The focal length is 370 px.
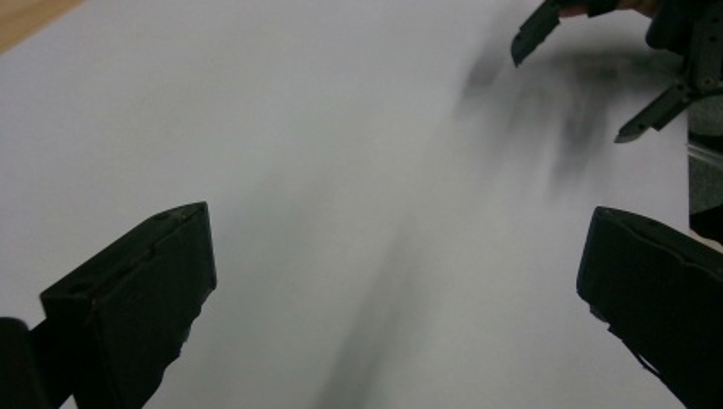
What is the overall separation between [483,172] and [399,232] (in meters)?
0.078

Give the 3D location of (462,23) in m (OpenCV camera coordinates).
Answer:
(0.094, -0.169, 0.342)

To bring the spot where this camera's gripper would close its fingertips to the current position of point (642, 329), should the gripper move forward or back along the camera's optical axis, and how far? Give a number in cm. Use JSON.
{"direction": "back", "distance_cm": 4.2}

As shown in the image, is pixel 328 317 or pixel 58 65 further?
pixel 58 65

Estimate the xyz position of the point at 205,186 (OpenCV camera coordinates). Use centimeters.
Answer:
(-10.0, -1.2, 23.6)

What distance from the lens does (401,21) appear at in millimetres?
336

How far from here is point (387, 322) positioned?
203mm

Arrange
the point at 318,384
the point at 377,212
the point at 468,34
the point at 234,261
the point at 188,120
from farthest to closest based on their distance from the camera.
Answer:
1. the point at 468,34
2. the point at 188,120
3. the point at 377,212
4. the point at 234,261
5. the point at 318,384

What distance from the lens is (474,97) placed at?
0.295 meters

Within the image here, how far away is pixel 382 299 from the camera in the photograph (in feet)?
0.687

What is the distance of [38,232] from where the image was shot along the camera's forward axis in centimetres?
21.2

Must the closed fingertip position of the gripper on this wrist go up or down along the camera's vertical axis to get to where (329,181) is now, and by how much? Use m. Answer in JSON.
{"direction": "up", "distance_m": 0.023}

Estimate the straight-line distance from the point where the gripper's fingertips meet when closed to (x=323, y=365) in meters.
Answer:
0.111

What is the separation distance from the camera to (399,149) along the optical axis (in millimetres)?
264

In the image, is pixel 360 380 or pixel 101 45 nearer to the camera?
pixel 360 380

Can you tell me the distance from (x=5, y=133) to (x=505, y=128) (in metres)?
0.347

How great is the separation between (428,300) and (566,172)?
0.145 meters

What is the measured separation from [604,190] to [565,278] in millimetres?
82

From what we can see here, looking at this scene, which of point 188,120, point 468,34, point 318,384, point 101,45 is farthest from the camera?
point 468,34

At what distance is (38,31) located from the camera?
0.960 feet

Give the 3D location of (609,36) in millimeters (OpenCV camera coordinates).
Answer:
(236, -160, 349)

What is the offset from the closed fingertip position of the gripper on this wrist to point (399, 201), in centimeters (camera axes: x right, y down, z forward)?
(1.5, -0.9, 12.9)

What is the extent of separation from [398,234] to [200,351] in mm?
127

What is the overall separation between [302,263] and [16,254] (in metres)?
0.158

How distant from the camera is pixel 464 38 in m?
0.331

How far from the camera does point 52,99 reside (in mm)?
260
